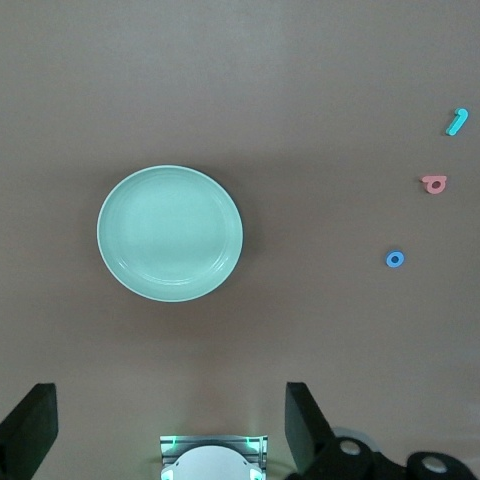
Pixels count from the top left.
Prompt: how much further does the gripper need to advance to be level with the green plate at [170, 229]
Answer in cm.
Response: 38.9 cm

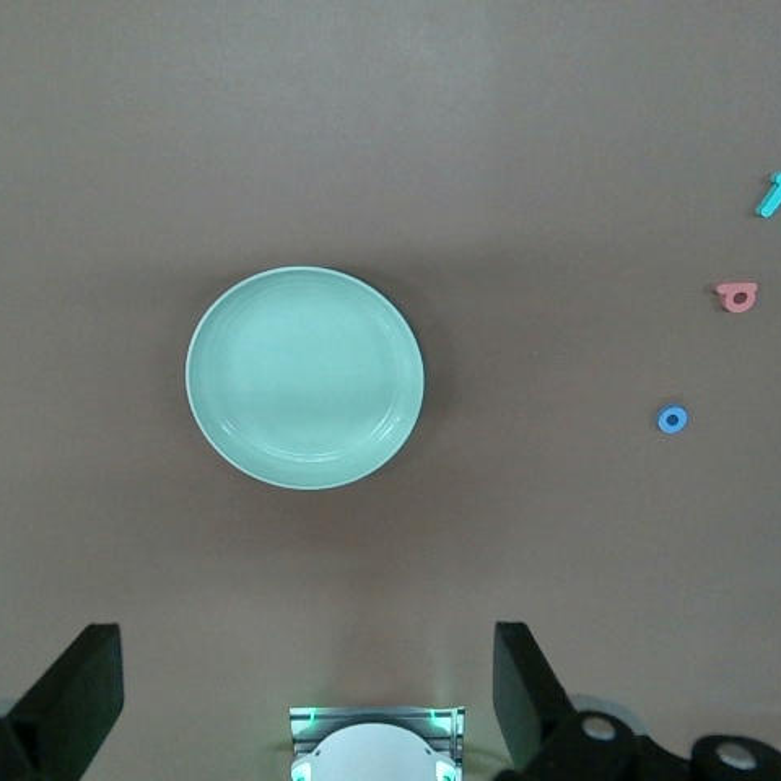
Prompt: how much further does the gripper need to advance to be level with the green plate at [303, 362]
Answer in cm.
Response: 38.4 cm

